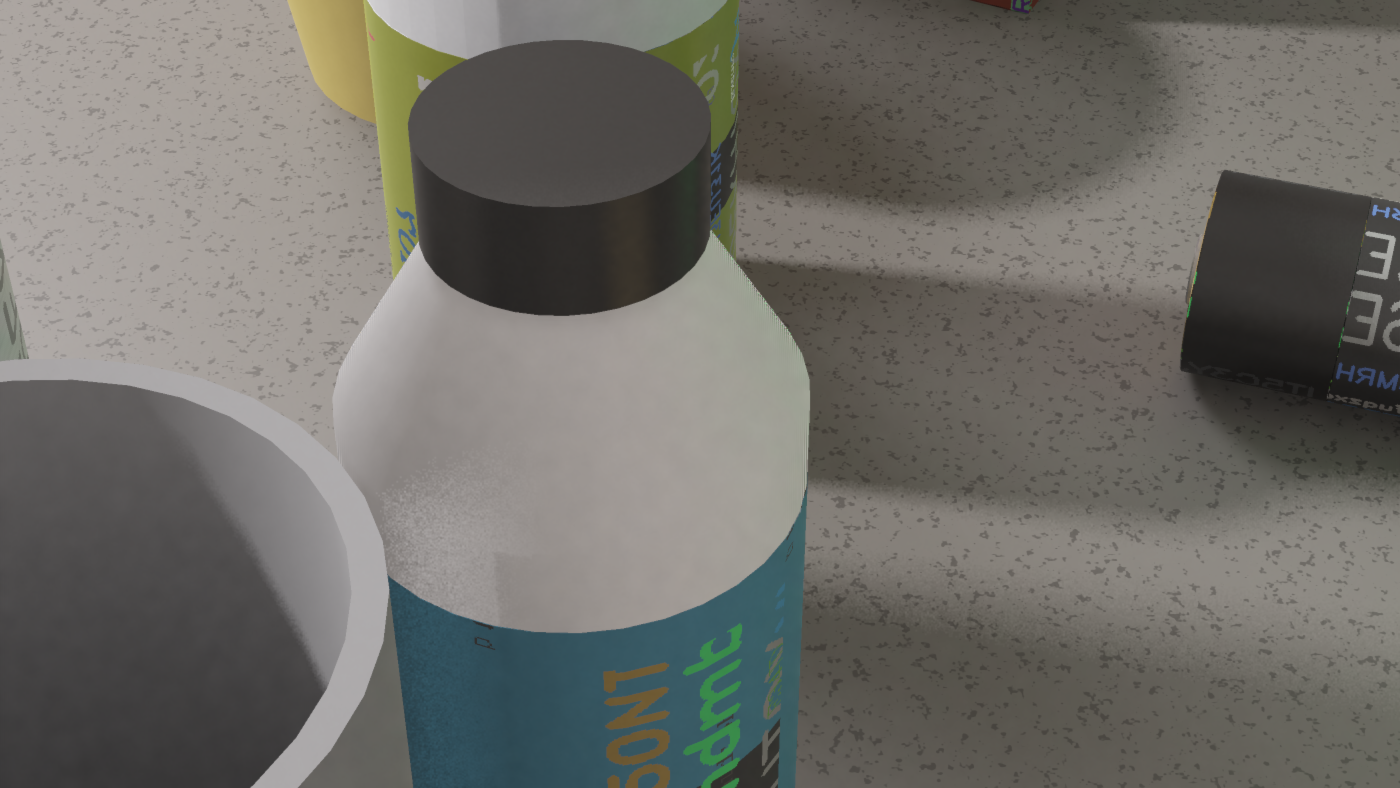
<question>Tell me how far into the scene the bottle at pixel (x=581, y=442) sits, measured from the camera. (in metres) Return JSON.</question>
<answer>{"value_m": 0.229}</answer>
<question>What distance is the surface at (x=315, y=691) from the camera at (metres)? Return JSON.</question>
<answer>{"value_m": 0.218}</answer>
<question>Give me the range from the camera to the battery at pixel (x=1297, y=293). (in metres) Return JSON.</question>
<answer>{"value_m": 0.351}</answer>
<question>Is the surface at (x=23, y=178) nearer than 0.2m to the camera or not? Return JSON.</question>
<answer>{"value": false}</answer>
